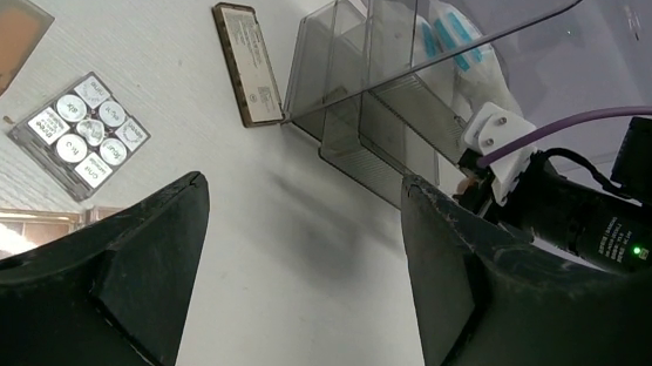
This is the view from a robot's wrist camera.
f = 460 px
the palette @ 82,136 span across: 0.069 m
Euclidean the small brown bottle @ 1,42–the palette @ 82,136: 0.076 m
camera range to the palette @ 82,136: 0.318 m
